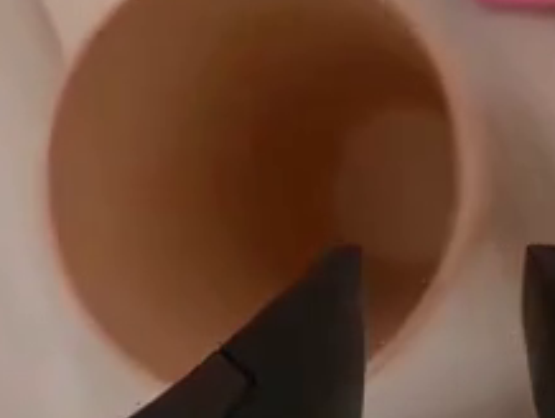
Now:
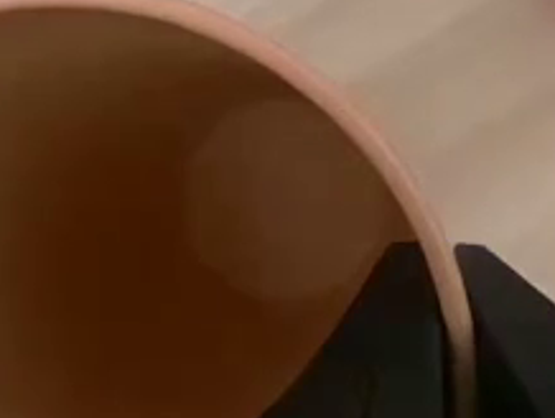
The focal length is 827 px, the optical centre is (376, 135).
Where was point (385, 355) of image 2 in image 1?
on the gripper
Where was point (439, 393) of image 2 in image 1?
on the gripper
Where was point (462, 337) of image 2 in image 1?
on the gripper
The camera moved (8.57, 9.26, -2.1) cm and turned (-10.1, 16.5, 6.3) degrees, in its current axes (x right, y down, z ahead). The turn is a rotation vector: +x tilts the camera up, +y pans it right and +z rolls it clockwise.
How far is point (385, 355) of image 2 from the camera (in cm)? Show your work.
Match in image 1: it moves with the camera, so can't triangulate
Depth by eye ~ 7.4 cm
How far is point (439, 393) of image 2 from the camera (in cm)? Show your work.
Match in image 1: it moves with the camera, so can't triangulate
Depth by eye ~ 6.7 cm
